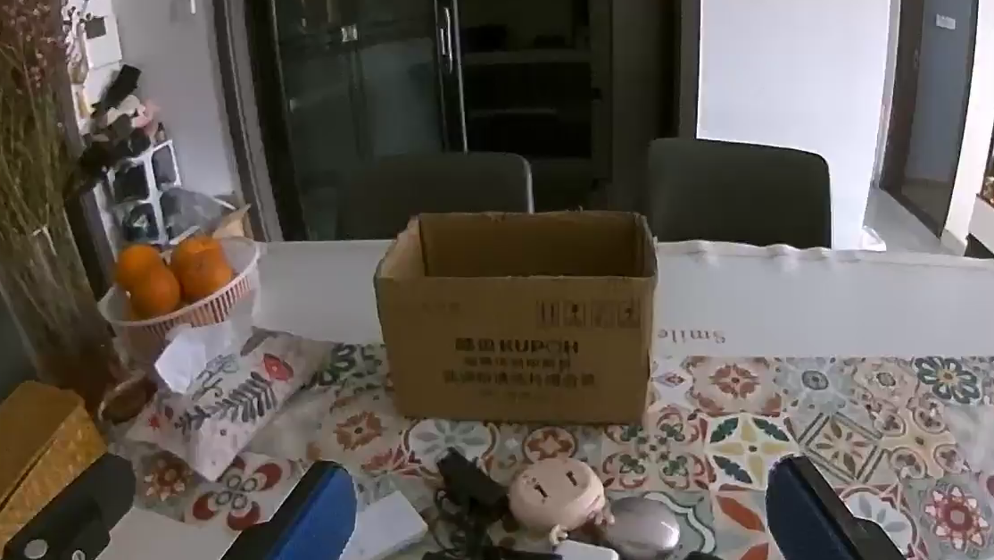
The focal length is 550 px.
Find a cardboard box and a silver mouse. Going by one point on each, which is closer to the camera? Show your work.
Cardboard box: pixel (508, 315), depth ≈ 43.6 cm
Silver mouse: pixel (647, 530), depth ≈ 36.6 cm
Compare the depths: 36.6 < 43.6
Closer: silver mouse
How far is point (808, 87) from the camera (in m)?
1.418
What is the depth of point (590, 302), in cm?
42.3
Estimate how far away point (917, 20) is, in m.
2.804
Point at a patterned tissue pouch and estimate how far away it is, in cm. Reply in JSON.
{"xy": [205, 424], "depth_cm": 42.1}
